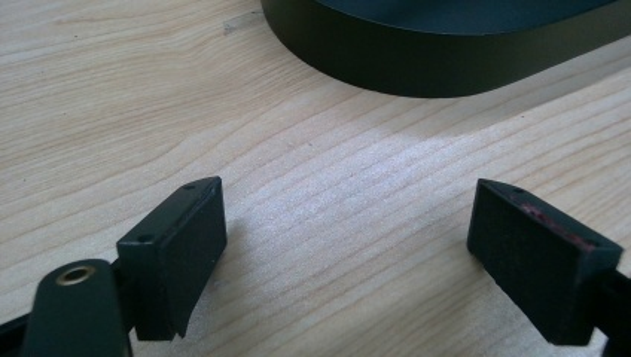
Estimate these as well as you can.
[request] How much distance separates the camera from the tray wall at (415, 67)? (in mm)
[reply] 125 mm
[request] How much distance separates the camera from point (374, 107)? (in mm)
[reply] 137 mm
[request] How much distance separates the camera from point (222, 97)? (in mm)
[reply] 138 mm
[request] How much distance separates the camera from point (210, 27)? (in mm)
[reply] 158 mm
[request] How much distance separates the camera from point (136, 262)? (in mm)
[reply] 61 mm
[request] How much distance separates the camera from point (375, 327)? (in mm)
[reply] 100 mm
